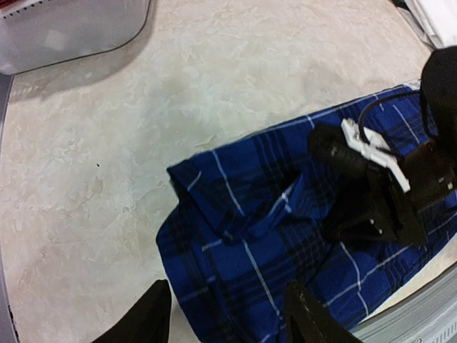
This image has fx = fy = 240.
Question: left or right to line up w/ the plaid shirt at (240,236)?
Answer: right

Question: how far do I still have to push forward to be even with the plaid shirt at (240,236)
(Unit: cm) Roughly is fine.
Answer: 12 cm

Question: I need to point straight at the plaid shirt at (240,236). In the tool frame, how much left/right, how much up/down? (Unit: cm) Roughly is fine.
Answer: 1 cm right; 7 cm down

